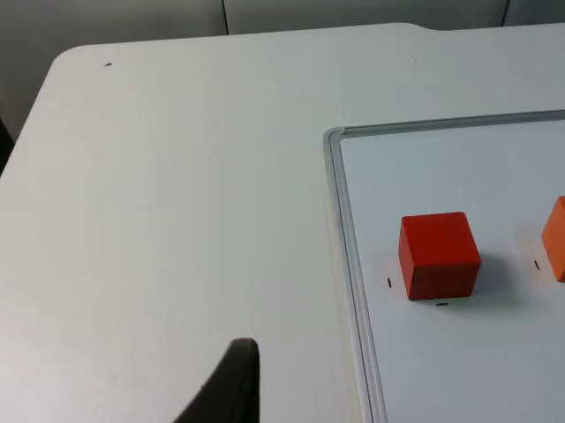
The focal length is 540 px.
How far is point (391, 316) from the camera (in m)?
0.438
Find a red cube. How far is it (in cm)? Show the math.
Position in the image: (438, 255)
Edge pixels: (436, 213), (443, 298)
Apparent size = √((443 − 436)² + (298 − 213)²) = 85 px
Real size ≈ 6.9 cm
Depth = focal length × real size ÷ apparent size = 540 × 6.9 ÷ 85 = 43.8 cm
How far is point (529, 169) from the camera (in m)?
0.536
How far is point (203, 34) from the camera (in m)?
0.807
